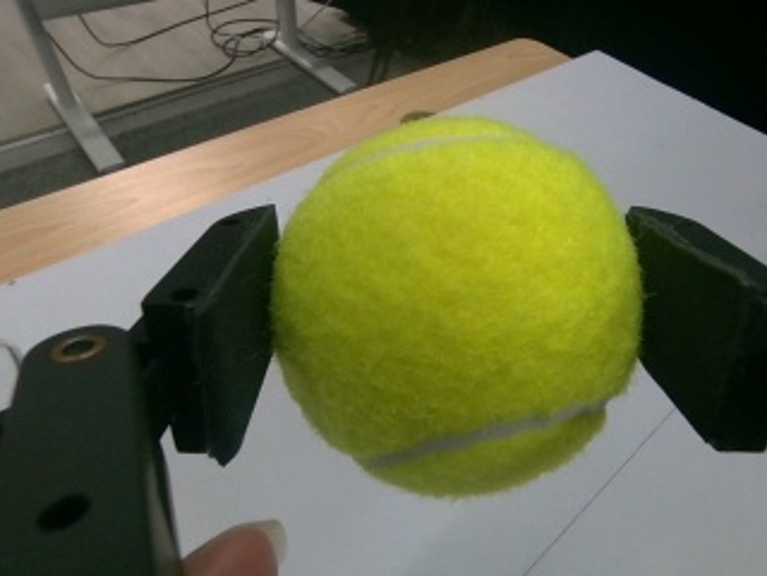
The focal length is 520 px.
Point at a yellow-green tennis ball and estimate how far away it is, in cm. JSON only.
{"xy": [456, 301], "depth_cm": 7.9}
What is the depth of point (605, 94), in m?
0.527
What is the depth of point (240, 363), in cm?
8.8
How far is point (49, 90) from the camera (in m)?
1.627
